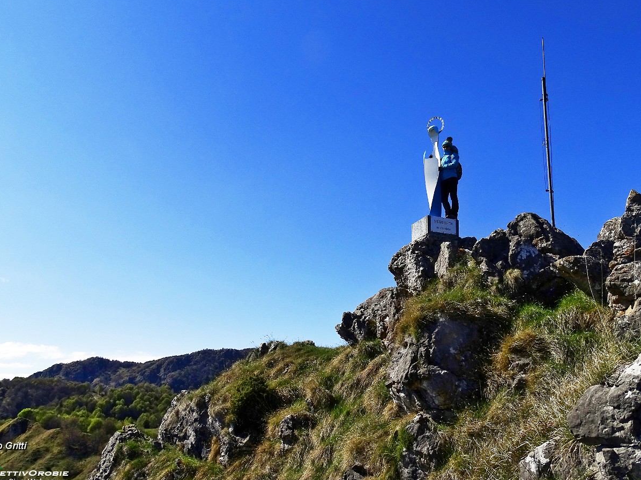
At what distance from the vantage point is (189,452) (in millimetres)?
13043

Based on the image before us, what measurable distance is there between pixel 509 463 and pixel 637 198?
18.7 ft

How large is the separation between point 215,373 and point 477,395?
12.1 meters

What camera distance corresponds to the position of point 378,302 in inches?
496

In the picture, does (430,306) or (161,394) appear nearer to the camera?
(430,306)

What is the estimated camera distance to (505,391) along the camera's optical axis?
688 cm

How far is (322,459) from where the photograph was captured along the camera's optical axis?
346 inches

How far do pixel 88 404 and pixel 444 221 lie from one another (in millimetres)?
56663

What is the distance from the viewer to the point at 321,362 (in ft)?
44.2

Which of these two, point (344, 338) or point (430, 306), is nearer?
point (430, 306)

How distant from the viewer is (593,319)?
722 cm

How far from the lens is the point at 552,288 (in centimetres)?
856

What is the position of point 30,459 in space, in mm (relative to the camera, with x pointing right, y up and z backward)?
(-17507, -13262, -26794)

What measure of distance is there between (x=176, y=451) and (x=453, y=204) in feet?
36.6

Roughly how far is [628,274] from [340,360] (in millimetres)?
7018

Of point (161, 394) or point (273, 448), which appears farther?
point (161, 394)

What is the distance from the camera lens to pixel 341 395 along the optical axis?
1050cm

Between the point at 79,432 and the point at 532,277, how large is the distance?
33.8 meters

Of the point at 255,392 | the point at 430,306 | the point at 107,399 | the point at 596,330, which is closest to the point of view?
the point at 596,330

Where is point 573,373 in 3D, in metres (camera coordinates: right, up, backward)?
(3.48, -1.84, -6.27)

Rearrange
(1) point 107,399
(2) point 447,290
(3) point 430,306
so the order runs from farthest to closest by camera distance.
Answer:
(1) point 107,399 > (2) point 447,290 > (3) point 430,306

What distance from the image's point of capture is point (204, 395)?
47.3ft

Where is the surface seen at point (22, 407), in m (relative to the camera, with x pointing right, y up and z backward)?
(-37.61, -21.21, -56.14)
